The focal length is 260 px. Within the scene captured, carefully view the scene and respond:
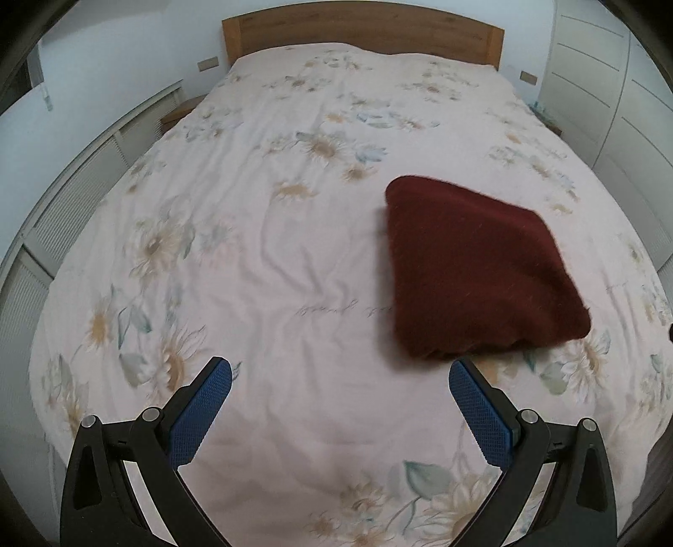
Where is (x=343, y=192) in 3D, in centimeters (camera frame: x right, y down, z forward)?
(0.9, -14.5, 40.0)

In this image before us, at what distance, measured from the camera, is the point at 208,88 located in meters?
1.331

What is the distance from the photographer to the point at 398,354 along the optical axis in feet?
0.865

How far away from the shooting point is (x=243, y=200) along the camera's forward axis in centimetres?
39.7

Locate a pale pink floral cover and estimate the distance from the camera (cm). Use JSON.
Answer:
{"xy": [294, 210], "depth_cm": 37.9}

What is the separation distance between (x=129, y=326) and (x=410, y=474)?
0.392m

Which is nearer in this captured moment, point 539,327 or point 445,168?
point 539,327

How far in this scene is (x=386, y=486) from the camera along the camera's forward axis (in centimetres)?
19.1

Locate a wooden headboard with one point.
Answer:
(361, 38)

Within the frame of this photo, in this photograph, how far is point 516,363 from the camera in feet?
0.812

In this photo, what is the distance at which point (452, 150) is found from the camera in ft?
1.619

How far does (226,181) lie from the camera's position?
434 millimetres

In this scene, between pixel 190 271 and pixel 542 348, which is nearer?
pixel 542 348

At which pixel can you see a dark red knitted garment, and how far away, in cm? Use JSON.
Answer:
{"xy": [475, 269], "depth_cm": 23.3}

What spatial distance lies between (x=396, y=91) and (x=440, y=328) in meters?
0.970

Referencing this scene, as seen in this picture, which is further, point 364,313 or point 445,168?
point 445,168

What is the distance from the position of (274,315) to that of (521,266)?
0.940 ft

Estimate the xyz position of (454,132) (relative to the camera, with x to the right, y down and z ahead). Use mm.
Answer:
(314, -405, 560)

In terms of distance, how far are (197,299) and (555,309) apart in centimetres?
42.4

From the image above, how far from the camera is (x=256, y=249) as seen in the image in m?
0.338
